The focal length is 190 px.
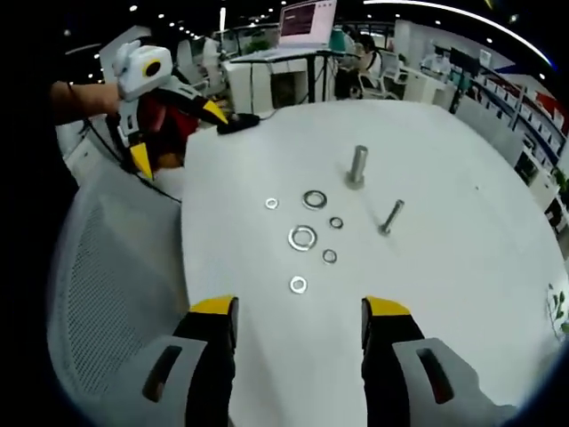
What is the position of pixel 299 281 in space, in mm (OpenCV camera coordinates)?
(9, 69, 194)

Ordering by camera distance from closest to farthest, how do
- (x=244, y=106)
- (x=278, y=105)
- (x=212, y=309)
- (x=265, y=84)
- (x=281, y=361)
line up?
(x=212, y=309), (x=281, y=361), (x=265, y=84), (x=244, y=106), (x=278, y=105)

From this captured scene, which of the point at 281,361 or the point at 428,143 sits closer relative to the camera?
the point at 281,361

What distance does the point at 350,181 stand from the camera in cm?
27.1

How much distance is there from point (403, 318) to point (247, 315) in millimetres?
150

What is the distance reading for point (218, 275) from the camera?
201 mm

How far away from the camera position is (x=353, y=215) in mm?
242

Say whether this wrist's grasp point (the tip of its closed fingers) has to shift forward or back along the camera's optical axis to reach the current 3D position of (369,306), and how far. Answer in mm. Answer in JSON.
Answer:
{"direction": "back", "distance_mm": 34}

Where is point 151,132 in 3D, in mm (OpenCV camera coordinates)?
(-200, -122, 195)

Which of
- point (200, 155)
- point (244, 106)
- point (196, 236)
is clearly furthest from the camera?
point (244, 106)

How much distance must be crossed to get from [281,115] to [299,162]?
224 millimetres

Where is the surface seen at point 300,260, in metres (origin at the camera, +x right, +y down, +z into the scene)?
(0.011, 0.049, 0.209)

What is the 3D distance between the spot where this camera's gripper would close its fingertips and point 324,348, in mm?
76

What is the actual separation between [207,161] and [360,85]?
2.163m

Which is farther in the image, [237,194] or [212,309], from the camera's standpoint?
[237,194]

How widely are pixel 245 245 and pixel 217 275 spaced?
0.165 ft

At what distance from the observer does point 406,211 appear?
242 mm

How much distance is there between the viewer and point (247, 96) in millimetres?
1662

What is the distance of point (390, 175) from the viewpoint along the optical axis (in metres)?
0.290

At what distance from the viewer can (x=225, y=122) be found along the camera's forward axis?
232 millimetres

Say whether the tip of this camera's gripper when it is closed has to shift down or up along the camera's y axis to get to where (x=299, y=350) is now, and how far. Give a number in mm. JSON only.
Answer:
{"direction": "down", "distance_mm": 68}

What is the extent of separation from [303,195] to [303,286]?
5.14 inches

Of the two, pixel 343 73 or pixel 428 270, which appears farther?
pixel 343 73

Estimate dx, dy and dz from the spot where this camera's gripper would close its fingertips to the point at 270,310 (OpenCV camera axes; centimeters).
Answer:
(-2.5, 3.4, 5.0)

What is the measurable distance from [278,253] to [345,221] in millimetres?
95

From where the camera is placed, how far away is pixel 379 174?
290 millimetres

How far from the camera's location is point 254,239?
22.8 centimetres
